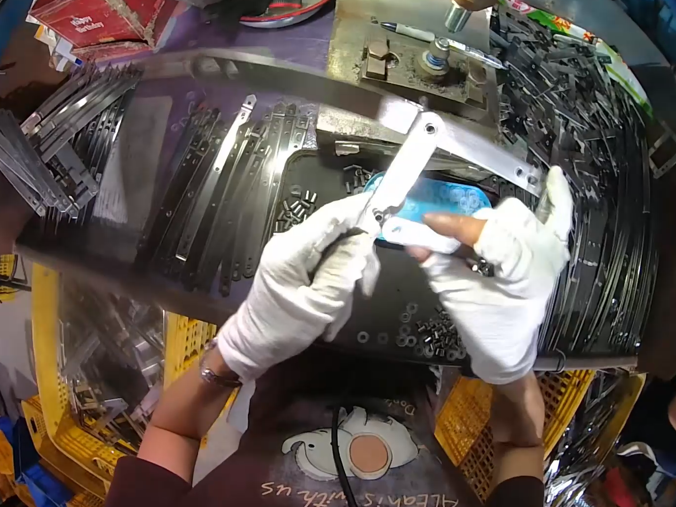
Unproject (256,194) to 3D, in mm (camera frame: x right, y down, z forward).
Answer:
(-101, -74, 364)

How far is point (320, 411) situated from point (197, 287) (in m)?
0.22

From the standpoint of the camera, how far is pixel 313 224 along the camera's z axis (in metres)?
0.17

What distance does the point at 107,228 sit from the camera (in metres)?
0.36

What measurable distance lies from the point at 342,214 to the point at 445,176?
0.19 meters

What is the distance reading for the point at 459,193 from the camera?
307mm

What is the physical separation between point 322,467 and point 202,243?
299 mm

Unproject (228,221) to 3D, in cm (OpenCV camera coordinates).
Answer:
(-13.7, -4.1, 36.1)

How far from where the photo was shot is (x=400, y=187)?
0.15 m

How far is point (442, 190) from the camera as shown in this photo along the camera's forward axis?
0.31 meters

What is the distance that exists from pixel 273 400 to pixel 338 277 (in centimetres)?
25.5

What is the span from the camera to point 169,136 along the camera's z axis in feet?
1.20

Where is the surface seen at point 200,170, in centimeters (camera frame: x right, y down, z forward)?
(-18.0, -11.1, 36.1)

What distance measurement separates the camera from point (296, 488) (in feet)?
0.60

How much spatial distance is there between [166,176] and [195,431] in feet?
1.09

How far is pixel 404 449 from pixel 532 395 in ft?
0.43

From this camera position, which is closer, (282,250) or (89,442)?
(282,250)

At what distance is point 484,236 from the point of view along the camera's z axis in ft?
0.46

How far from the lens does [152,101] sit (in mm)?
360
